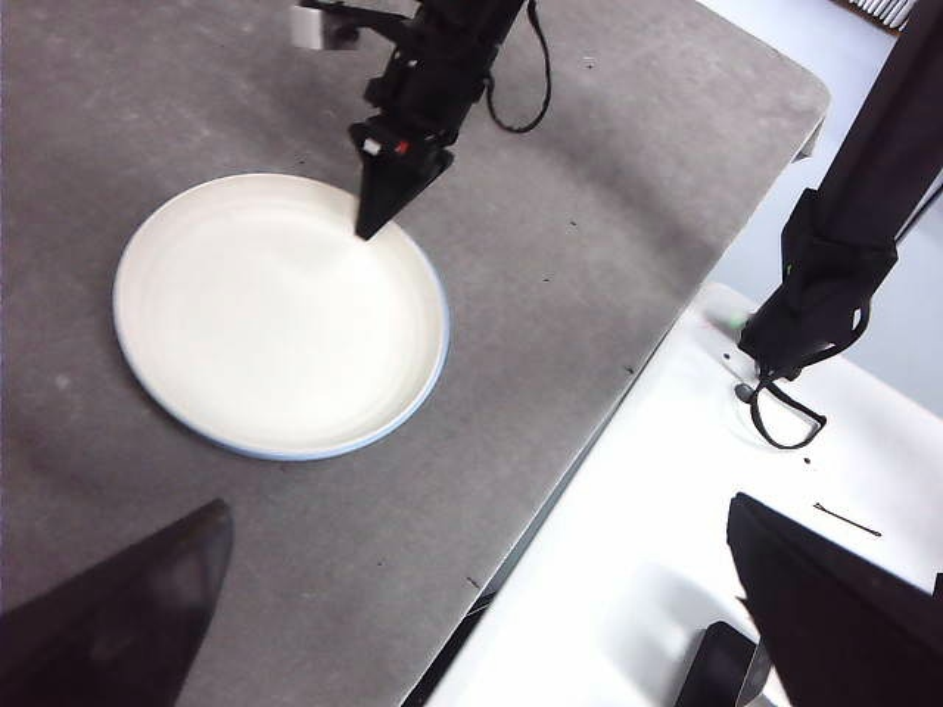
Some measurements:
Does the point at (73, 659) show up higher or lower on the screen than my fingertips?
lower
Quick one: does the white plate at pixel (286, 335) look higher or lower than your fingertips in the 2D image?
higher
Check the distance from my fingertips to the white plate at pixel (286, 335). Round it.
0.39 m
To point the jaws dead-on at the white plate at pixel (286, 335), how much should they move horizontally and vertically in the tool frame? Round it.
left 0.14 m and down 0.09 m
